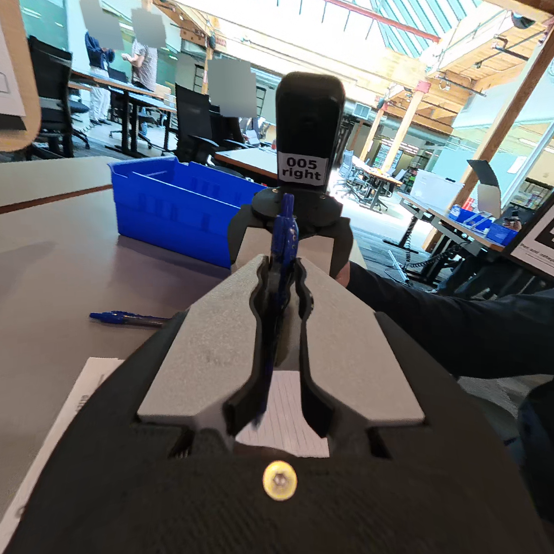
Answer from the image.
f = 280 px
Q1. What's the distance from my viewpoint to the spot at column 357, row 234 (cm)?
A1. 404.9 cm

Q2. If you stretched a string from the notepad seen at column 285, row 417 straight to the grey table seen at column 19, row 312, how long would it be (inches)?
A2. 10.1 in

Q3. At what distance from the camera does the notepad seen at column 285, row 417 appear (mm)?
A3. 241 mm

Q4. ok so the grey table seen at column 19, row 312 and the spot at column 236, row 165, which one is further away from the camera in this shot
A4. The spot at column 236, row 165

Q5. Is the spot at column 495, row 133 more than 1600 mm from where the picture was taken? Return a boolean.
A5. True

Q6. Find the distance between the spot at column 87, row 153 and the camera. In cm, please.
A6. 365.6 cm

